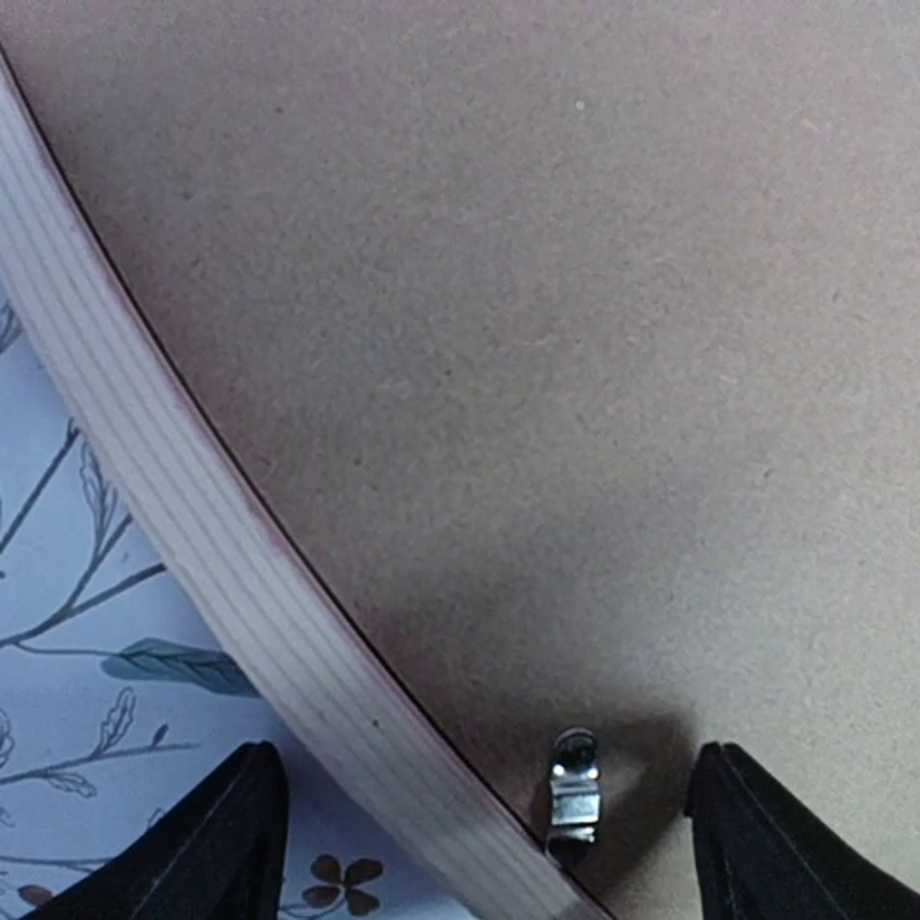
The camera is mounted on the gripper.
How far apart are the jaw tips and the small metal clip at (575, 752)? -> 1.4 centimeters
